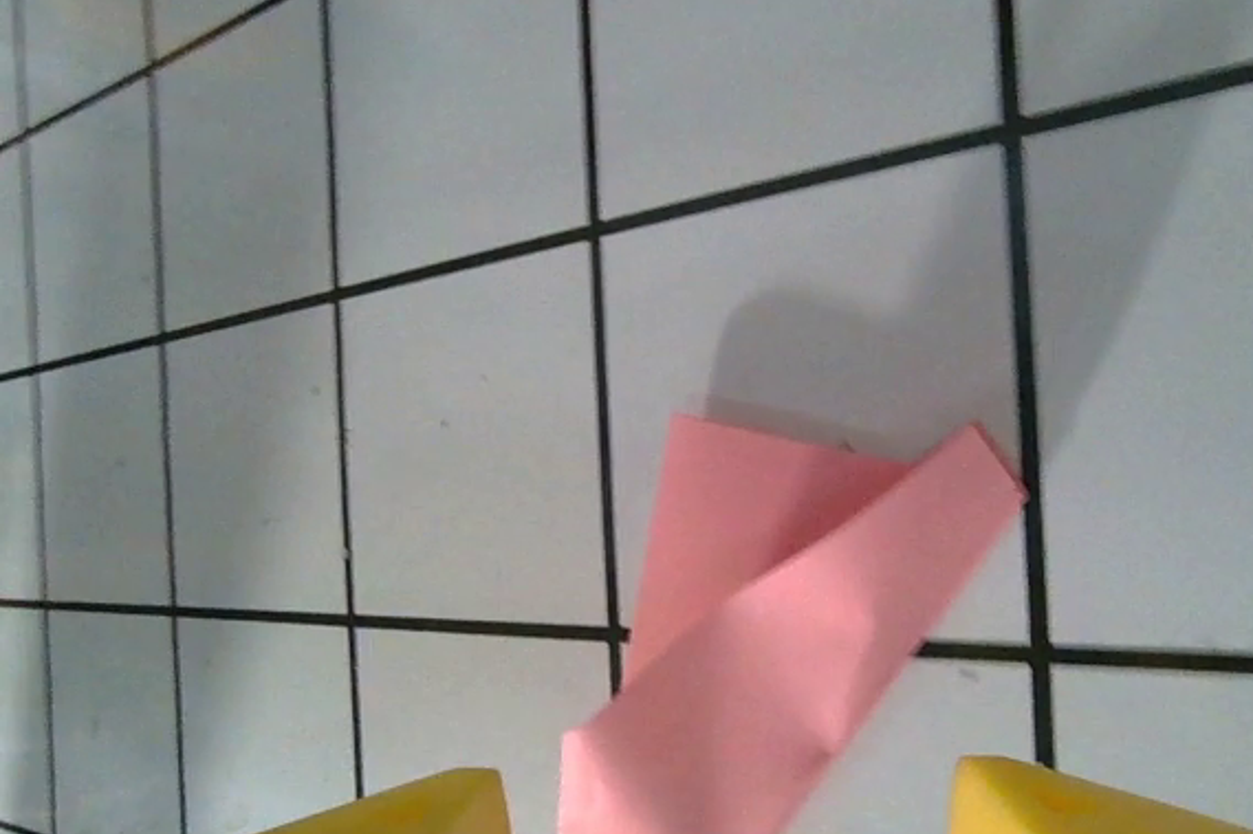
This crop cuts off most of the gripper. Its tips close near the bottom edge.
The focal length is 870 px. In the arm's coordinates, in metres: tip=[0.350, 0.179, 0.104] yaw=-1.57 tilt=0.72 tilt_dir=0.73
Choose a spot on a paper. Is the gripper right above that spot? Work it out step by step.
Paper: pixel (804, 566)
Where the gripper would land: (958, 678)
Offset right in the picture: about -0.025 m
Offset up in the picture: about 0.023 m
Picture right, in the arm's axes = (cos(yaw), sin(yaw)) = (cos(-1.57), sin(-1.57)) = (0.001, -1.000)
Picture up, in the arm's axes = (-sin(yaw), cos(yaw)) = (1.000, 0.001)
Move = offset right * picture right + offset up * picture up = -0.025 * (0.001, -1.000) + 0.023 * (1.000, 0.001) = (0.023, 0.025) m
Goal = tip + move = (0.350, 0.179) + (0.023, 0.025) = (0.373, 0.204) m
Length of the move = sqrt(0.023^2 + 0.025^2) = 0.034 m
Lined up (within 0.02 m)? 0.034 >= 0.02, so no
